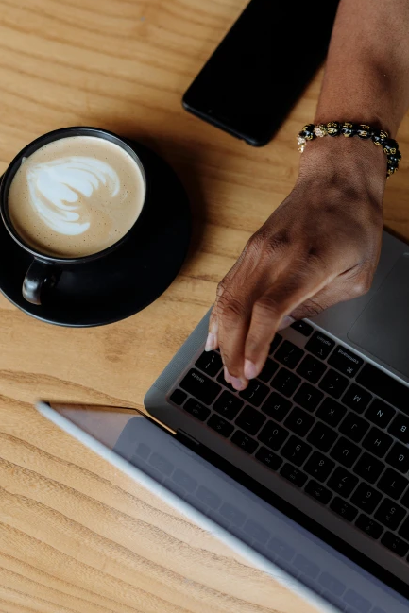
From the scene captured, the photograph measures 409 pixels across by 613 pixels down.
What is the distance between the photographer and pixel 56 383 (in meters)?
0.56

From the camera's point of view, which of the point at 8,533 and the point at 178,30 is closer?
the point at 8,533

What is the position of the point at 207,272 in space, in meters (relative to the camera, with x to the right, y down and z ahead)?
(0.00, -0.03, 0.58)

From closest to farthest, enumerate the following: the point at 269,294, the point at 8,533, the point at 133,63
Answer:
1. the point at 269,294
2. the point at 8,533
3. the point at 133,63

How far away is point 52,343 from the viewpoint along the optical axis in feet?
1.87

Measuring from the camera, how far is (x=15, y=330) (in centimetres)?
58

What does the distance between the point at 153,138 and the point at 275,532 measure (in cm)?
40

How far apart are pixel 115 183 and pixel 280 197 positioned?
6.5 inches

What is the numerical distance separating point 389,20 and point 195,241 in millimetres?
277

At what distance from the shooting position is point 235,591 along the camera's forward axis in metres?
0.52

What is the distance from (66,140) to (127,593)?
0.41 m

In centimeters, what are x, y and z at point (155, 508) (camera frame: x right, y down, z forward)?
(-4, 18, 54)

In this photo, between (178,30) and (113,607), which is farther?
(178,30)

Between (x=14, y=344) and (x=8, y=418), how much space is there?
0.07 meters

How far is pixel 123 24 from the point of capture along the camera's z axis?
2.16 feet

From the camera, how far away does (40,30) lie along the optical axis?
0.66 metres

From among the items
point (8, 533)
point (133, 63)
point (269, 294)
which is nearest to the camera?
point (269, 294)

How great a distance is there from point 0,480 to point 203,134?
1.27 feet

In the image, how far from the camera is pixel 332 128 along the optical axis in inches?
21.2

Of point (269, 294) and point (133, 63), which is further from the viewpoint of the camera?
point (133, 63)

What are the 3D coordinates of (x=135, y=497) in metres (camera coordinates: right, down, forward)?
(-0.06, 0.17, 0.54)

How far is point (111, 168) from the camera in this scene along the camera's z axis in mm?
540

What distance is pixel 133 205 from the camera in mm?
528
